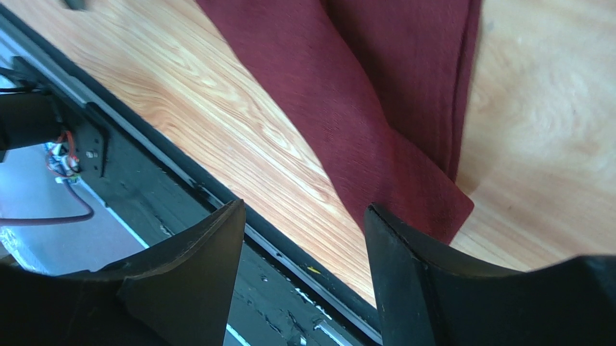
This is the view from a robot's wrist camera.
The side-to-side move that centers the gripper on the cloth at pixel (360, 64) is 1.4 inches right.
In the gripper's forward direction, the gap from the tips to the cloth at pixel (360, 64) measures 3.5 inches.
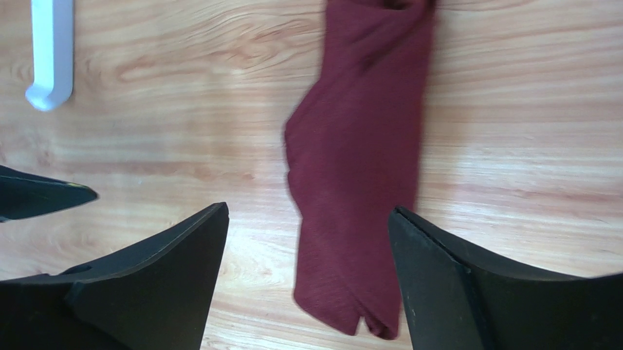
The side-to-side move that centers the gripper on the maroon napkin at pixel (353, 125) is 1.2 inches right.
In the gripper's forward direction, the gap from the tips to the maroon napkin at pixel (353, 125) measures 2.7 inches.
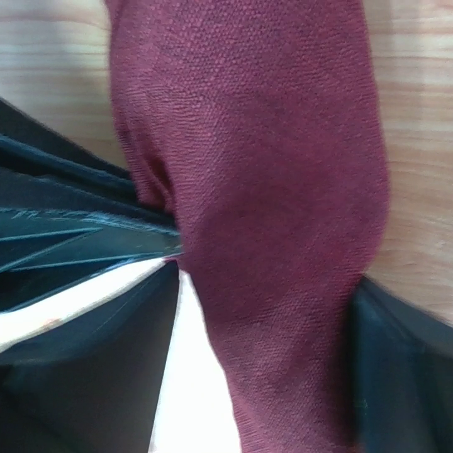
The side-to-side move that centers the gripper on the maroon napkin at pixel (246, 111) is 0.1 inches left.
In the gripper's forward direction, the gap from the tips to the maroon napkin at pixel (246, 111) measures 0.4 inches.
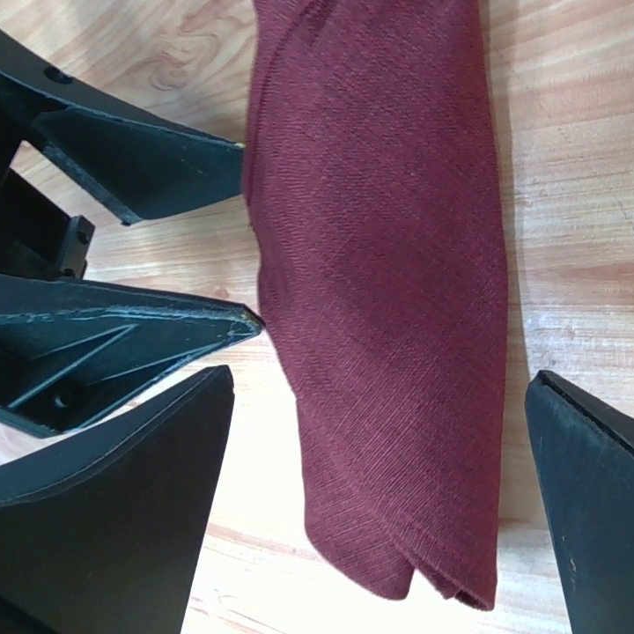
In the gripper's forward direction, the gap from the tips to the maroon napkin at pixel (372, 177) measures 2.3 inches.
